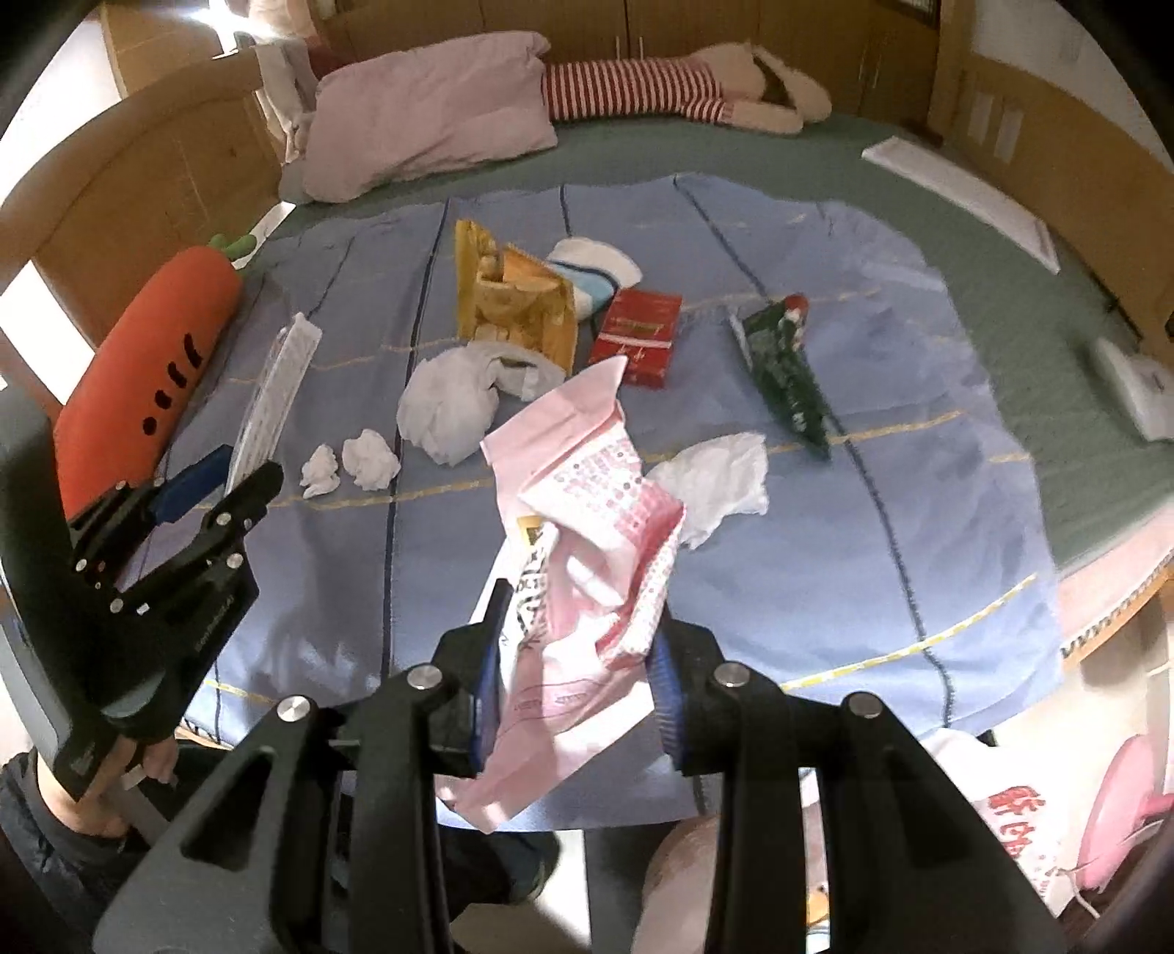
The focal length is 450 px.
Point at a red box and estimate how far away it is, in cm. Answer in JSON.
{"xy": [637, 329], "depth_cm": 33.0}
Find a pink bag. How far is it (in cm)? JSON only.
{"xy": [601, 607], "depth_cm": 10.4}
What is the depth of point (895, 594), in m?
0.23
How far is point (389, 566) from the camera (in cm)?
27.2
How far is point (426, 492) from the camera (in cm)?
29.9
